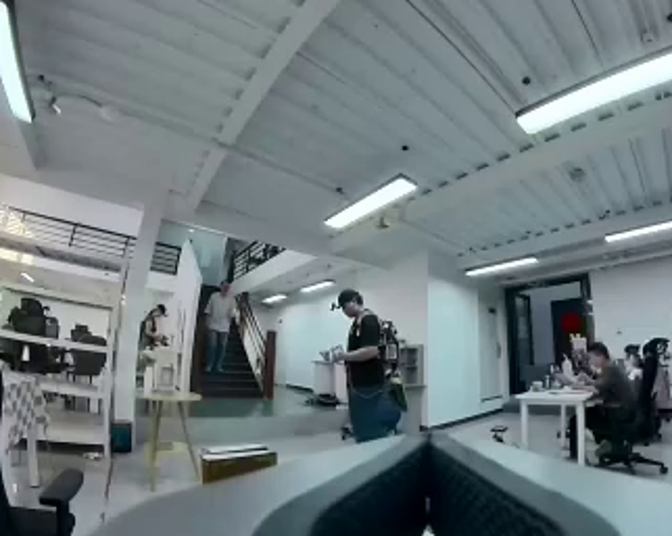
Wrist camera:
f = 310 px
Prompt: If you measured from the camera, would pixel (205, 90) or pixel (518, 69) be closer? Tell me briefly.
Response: pixel (518, 69)

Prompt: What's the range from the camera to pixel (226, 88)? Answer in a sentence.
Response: Pixel (226, 88) sits about 2.22 m away.

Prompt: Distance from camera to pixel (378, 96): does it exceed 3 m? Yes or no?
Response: No.

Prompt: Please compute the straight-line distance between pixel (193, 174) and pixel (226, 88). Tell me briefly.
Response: ~1.44 m

